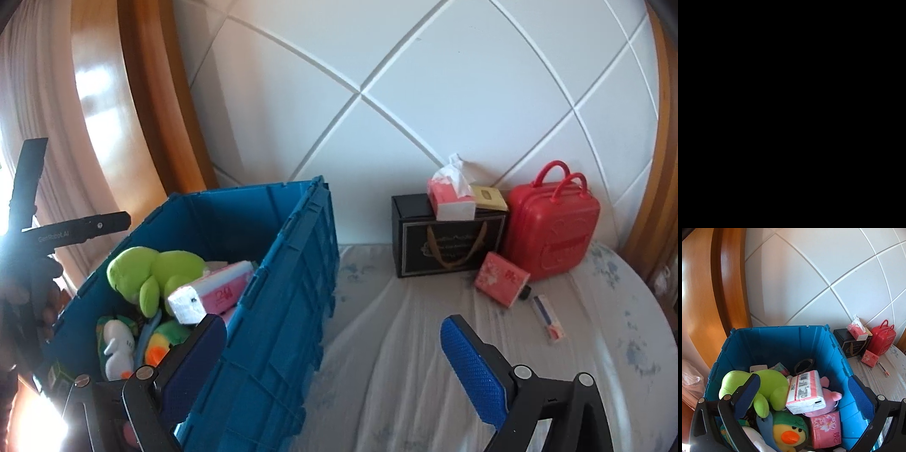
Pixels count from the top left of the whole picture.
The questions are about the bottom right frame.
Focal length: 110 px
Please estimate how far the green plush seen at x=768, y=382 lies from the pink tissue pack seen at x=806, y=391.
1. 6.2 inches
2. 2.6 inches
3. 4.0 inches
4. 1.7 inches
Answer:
3
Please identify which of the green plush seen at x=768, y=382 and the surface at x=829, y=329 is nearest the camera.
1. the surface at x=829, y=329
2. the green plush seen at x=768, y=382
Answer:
2
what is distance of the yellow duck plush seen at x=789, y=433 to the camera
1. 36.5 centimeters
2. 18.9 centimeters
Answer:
2
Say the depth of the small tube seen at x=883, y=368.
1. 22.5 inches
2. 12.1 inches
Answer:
1
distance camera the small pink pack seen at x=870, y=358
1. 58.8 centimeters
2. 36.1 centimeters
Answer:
1
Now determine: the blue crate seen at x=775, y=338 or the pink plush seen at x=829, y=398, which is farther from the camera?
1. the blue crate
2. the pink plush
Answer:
1
